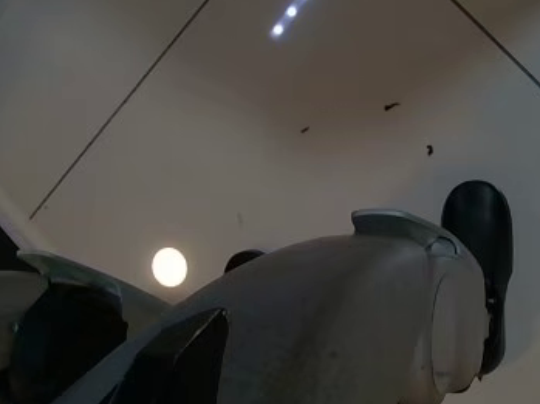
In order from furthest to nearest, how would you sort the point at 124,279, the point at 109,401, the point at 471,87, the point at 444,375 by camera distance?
the point at 124,279, the point at 471,87, the point at 444,375, the point at 109,401

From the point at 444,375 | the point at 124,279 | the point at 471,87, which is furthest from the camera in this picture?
the point at 124,279

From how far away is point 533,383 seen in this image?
0.58 metres

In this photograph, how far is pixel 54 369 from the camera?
1.265 feet

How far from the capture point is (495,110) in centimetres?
59.4

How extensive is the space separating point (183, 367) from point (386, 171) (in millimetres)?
564

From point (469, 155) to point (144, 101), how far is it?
0.38m

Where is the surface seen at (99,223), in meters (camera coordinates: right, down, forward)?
(-0.199, 0.026, 0.781)

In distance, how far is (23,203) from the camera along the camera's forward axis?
2.708 feet

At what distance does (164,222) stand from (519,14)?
44.6 cm

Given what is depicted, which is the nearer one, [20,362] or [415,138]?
[20,362]

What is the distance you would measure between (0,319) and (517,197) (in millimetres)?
454

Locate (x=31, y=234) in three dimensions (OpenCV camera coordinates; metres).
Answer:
(-0.290, 0.040, 0.820)

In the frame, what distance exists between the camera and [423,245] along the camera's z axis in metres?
0.30

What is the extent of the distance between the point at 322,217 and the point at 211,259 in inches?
5.57

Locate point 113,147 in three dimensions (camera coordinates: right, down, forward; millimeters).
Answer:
(-180, -64, 773)

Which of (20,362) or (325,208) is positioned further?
(325,208)

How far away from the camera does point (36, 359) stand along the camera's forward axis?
38.2 cm

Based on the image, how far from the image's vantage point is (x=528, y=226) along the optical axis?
58.5cm

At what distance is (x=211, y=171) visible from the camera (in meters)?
0.72

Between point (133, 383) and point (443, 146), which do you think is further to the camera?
point (443, 146)

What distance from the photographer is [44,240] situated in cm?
81.3

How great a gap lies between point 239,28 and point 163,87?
114 millimetres
